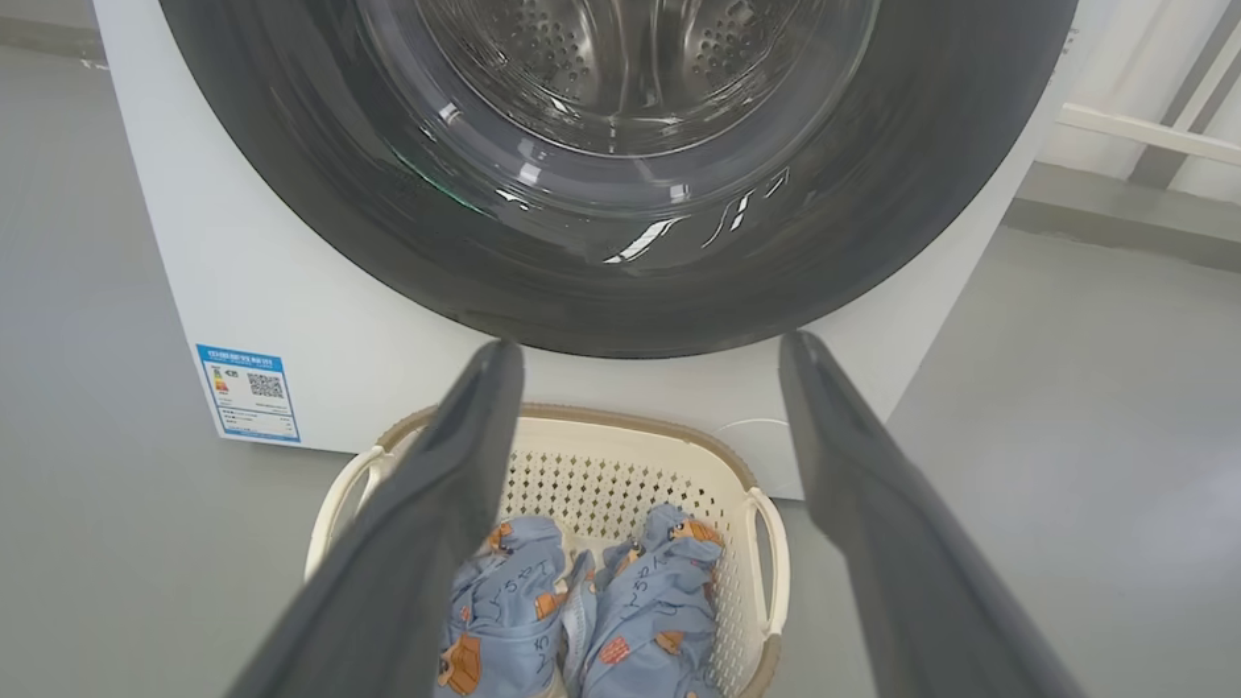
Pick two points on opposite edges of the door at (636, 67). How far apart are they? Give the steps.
Actual size ≈ 47.8 cm
Endpoints: (190, 67), (1051, 67)
Size in the image = 1051 − 190 = 861 px
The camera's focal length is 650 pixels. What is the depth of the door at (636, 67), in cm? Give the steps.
Distance = focal length × actual size ÷ size in the image = 650 × 47.8 ÷ 861 = 36.1 cm
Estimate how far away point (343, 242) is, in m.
0.420
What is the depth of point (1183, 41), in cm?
130.5
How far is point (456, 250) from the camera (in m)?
0.427
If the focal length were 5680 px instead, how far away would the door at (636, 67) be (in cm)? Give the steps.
Distance = focal length × actual size ÷ size in the image = 5680 × 47.8 ÷ 861 = 315.3 cm
